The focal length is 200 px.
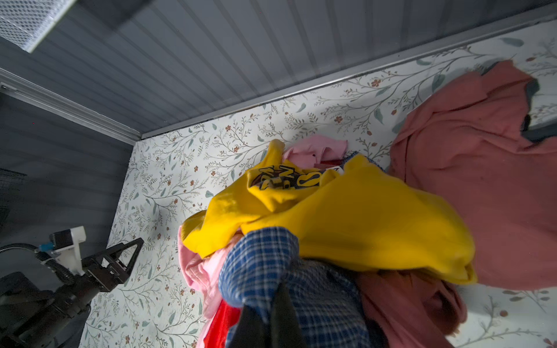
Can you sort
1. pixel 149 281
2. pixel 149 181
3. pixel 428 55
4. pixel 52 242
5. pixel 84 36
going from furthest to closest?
pixel 149 181
pixel 149 281
pixel 84 36
pixel 52 242
pixel 428 55

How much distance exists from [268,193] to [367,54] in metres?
0.384

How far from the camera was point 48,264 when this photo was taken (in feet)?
1.184

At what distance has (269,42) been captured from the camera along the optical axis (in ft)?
1.305

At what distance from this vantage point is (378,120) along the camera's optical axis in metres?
0.358

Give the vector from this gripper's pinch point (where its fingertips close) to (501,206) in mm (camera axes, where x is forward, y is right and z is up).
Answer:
(137, 276, 9)

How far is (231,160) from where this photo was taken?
0.510 metres

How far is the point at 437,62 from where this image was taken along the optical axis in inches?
13.25

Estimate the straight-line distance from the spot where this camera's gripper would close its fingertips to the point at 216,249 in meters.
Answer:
0.168

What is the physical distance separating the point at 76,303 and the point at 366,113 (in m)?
0.642

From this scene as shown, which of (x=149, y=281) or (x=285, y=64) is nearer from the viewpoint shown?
(x=285, y=64)

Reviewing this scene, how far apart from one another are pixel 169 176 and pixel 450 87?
0.685 m

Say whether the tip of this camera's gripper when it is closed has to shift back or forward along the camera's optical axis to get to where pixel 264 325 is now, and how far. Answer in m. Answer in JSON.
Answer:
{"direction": "back", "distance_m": 0.032}

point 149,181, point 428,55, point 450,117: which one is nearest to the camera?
point 450,117

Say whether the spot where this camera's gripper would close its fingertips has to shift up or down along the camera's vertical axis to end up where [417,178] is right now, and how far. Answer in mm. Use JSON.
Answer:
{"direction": "up", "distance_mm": 38}

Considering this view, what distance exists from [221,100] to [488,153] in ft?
1.861

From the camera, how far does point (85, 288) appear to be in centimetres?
38.0

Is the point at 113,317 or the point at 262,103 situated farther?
the point at 113,317

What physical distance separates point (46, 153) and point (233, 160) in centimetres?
60.9

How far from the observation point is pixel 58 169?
629 mm

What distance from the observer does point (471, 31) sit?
33.2cm

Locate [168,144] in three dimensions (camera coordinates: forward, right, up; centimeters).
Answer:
(67.4, -34.5, 8.1)

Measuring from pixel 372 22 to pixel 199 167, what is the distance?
50.3cm

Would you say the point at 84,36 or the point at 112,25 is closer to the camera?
the point at 112,25

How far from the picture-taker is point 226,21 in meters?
0.365

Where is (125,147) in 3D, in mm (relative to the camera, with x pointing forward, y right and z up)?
(808, -591, 85)

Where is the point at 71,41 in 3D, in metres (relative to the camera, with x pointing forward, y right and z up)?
(0.429, -0.435, 0.264)
